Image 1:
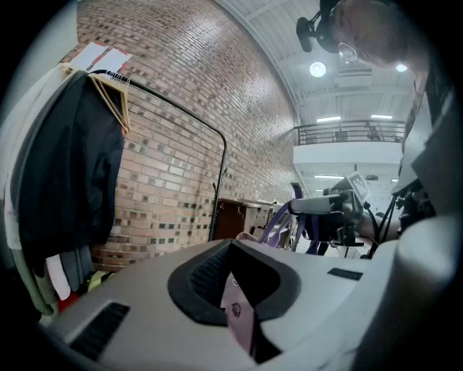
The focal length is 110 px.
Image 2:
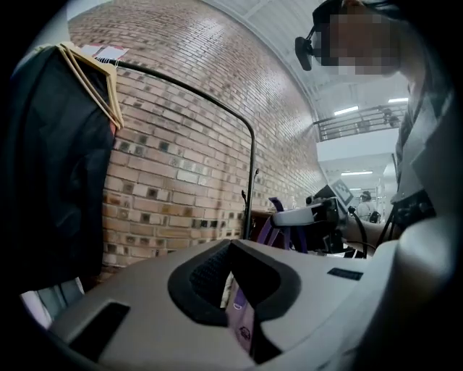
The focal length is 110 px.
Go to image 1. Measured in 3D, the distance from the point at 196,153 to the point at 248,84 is 1.546 metres.
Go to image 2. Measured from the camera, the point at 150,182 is 0.463 metres away.
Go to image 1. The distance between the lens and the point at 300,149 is 3.399 metres.
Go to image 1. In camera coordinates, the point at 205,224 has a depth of 1.020 metres.
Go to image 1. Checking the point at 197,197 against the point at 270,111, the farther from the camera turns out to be the point at 270,111.
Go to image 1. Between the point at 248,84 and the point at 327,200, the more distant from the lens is the point at 248,84.
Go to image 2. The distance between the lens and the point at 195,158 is 0.608 metres.
